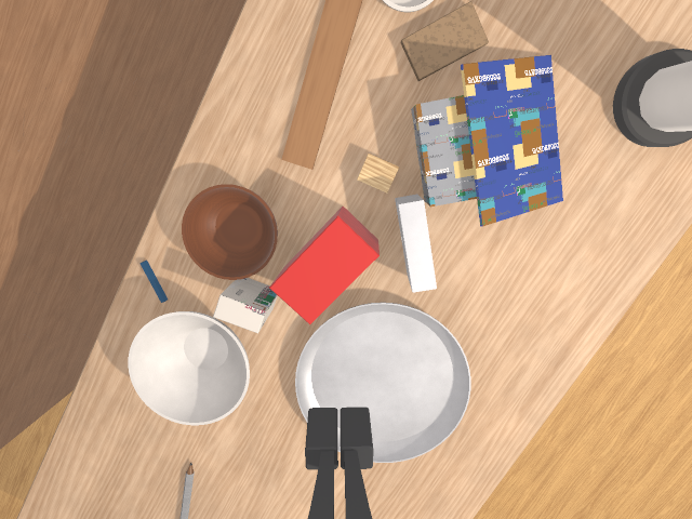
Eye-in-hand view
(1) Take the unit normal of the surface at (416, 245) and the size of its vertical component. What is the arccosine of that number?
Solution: about 0°
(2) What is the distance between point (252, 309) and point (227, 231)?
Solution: about 10.5 cm
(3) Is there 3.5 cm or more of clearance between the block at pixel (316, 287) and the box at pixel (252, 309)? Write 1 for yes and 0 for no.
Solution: 0
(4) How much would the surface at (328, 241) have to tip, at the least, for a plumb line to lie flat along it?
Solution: about 90°
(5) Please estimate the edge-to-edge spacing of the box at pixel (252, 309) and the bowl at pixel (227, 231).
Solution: about 0.5 cm
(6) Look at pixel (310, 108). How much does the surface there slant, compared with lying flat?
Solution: about 0°
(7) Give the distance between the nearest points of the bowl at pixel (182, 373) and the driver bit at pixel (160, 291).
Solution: about 2.9 cm
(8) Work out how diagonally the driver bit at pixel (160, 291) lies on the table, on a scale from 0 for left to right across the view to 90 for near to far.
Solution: about 66°
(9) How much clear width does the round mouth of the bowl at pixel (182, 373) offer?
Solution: about 12.4 cm
